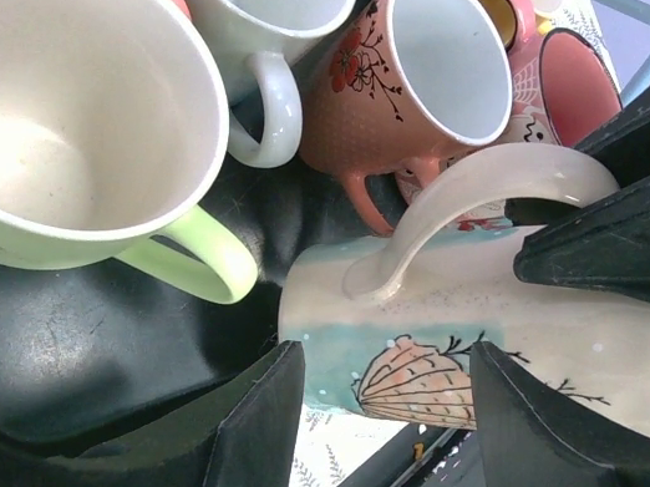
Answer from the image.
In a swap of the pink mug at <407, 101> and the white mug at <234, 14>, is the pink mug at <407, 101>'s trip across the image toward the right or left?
Left.
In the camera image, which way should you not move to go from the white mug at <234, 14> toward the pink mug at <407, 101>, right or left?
Left.
